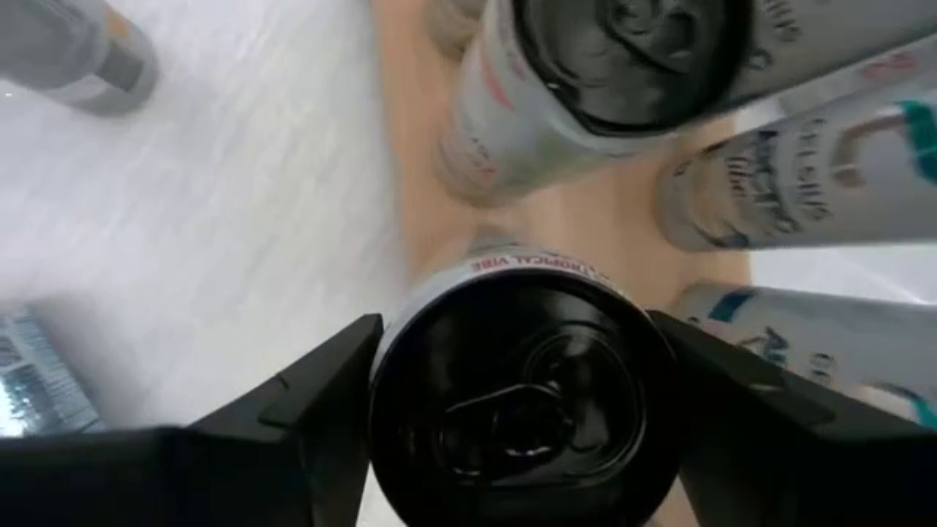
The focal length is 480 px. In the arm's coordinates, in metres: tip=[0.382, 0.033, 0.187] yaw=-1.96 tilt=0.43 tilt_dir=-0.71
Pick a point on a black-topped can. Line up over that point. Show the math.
Black-topped can: at (529, 403)
Going straight down, the gripper lands at: (512, 342)
Error right in the picture ~ -0.002 m
Error up in the picture ~ -0.007 m
Picture right, in the arm's axes = (cos(yaw), sin(yaw)) = (cos(-1.96), sin(-1.96)) = (-0.379, -0.925)
Picture up, in the arm's axes = (-sin(yaw), cos(yaw)) = (0.925, -0.379)
Move = error right * picture right + error up * picture up = -0.002 * (-0.379, -0.925) + (-0.007) * (0.925, -0.379) = (-0.006, 0.005) m
Goal = tip + move = (0.382, 0.033) + (-0.006, 0.005) = (0.376, 0.038) m
Length of the move = sqrt((-0.006)**2 + 0.005**2) = 0.008 m
Lined up to begin with (within 0.02 m)? 0.008 < 0.02, so yes
